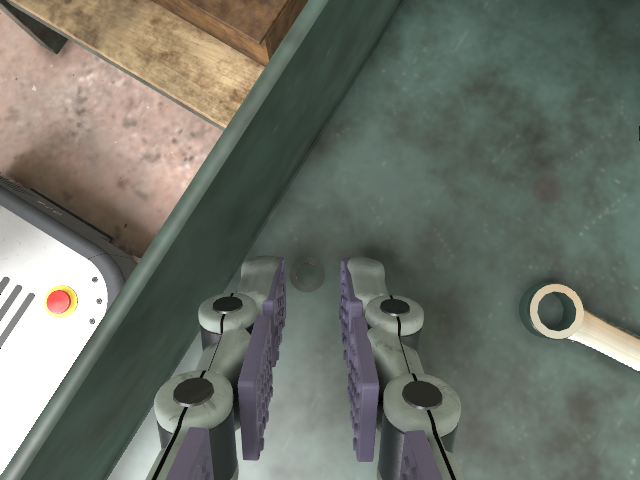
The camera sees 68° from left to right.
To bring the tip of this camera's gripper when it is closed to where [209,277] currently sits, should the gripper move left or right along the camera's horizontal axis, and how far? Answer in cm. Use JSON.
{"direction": "left", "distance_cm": 3.4}

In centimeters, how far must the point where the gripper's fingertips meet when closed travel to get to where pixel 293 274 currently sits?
4.8

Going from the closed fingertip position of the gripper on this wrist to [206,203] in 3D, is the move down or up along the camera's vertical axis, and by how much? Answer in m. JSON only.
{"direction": "up", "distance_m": 0.031}

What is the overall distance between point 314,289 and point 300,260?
1.3cm

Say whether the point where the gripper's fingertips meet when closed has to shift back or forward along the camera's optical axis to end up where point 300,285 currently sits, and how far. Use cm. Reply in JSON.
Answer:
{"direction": "forward", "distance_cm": 4.6}

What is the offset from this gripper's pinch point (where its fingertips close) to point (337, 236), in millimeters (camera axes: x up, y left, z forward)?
(24, -9, 50)

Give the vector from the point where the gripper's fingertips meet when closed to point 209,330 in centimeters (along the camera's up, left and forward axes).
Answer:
(0.0, 2.5, -2.2)

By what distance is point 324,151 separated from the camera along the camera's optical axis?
0.192 m

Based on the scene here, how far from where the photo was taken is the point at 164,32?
725 millimetres

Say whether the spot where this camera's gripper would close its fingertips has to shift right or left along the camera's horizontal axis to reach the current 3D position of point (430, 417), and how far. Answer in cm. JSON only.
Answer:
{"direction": "right", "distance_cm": 2.3}

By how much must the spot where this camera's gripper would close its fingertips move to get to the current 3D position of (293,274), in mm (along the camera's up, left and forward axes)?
(9, 8, 47)

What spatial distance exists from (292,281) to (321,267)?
1.3 cm

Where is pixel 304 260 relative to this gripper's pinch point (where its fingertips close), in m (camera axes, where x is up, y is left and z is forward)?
(0.015, 0.004, 0.047)

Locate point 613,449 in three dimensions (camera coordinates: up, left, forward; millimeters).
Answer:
(-80, -112, 180)

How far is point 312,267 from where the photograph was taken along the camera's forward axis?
18.7 cm

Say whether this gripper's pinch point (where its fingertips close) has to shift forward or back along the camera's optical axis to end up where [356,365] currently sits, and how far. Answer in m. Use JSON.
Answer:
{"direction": "back", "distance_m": 0.032}

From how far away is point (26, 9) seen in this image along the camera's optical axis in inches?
29.04

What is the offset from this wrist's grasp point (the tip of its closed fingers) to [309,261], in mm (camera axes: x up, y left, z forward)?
(14, 2, 47)

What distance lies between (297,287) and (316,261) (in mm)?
13

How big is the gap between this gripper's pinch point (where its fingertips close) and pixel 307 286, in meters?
0.047
